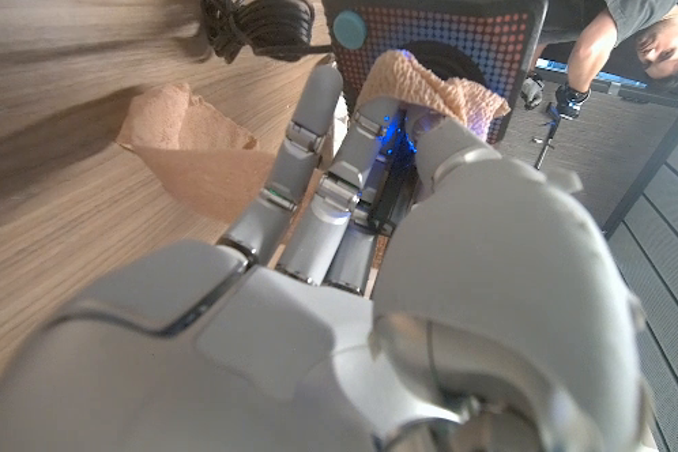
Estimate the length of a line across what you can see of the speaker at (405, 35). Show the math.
Actual span ≈ 8.7 cm
Edges: (330, 35), (538, 35)
Apparent span = 538 − 330 = 208 px
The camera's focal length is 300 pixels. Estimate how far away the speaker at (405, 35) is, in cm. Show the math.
Distance = focal length × actual span / apparent span = 300 × 8.7 / 208 = 12.5 cm
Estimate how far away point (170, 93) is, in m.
0.259
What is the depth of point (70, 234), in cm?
22.9
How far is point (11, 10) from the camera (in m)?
0.171
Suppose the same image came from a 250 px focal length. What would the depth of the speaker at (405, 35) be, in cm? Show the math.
Distance = focal length × actual span / apparent span = 250 × 8.7 / 208 = 10.5 cm
